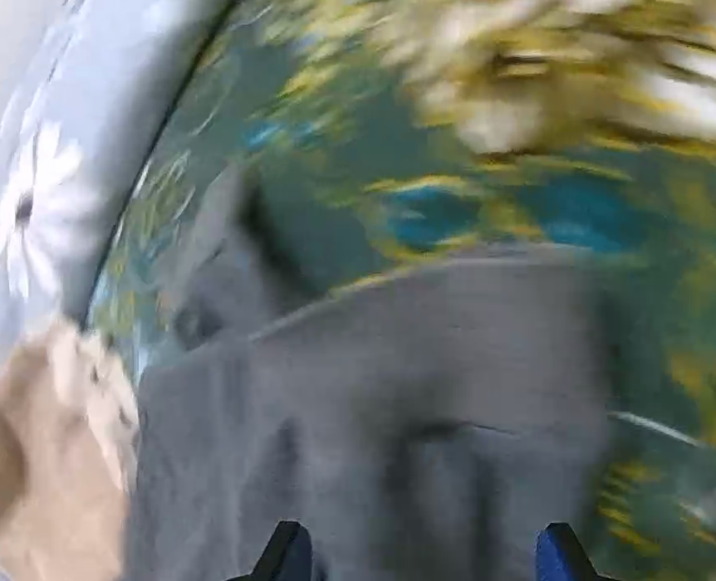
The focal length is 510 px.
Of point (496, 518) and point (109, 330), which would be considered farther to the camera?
point (109, 330)

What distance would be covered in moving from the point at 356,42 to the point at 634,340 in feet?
0.74

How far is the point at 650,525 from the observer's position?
14.0 cm

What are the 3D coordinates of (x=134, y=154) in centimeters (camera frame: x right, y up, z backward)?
(-20.6, 13.2, -43.1)

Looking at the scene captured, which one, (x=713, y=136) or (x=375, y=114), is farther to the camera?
(x=375, y=114)

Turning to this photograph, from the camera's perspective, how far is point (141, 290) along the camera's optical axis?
392mm

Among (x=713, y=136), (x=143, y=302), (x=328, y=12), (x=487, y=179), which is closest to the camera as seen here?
(x=713, y=136)

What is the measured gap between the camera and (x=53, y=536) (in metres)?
0.41

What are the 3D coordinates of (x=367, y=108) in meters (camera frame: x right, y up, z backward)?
(0.003, 0.099, -0.265)

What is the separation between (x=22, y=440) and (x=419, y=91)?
19.79 inches

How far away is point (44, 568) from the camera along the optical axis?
41.9 centimetres

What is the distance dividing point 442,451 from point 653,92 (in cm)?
16.5

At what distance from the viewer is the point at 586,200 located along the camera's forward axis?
0.18 metres

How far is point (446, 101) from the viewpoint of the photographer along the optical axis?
23.3 cm

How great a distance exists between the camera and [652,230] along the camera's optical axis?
164mm

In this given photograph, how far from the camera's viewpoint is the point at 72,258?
17.41 inches

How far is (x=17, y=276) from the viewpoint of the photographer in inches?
17.28

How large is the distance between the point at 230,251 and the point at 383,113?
0.376 feet

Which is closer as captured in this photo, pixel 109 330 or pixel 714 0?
pixel 714 0

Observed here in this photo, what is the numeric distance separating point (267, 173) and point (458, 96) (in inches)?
5.11

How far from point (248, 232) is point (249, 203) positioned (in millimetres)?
26

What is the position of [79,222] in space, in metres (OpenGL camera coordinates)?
(-0.266, 0.075, -0.436)

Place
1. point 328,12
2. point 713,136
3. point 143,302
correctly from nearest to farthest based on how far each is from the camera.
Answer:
point 713,136, point 328,12, point 143,302
